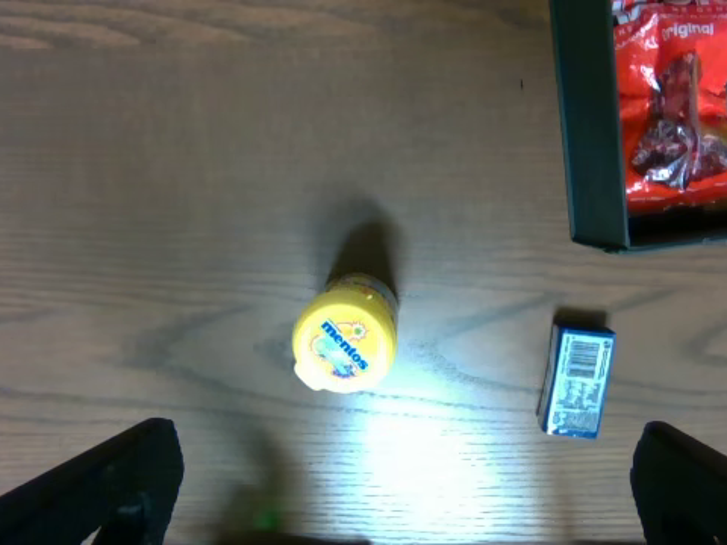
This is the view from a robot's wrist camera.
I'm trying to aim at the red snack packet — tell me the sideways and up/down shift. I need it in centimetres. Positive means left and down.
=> [-17.2, -0.4]
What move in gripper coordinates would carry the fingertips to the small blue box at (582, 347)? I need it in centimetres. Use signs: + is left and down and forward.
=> [-12.2, 11.9, 20.5]
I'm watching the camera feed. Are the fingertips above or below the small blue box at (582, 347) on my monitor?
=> below
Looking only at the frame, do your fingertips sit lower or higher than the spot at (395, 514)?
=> higher
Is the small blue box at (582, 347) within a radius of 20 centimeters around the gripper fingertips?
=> nope
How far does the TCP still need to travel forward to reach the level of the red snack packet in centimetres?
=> 21.2
